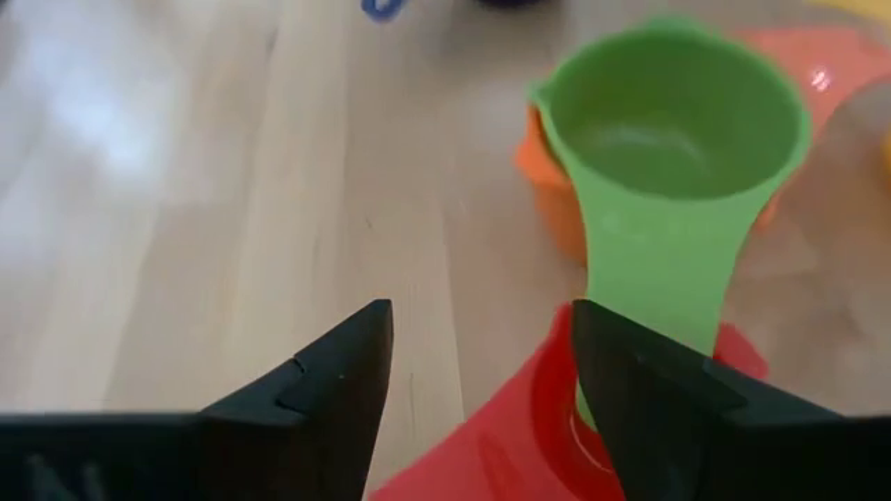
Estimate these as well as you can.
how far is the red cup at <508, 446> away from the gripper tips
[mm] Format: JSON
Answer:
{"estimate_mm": 41}
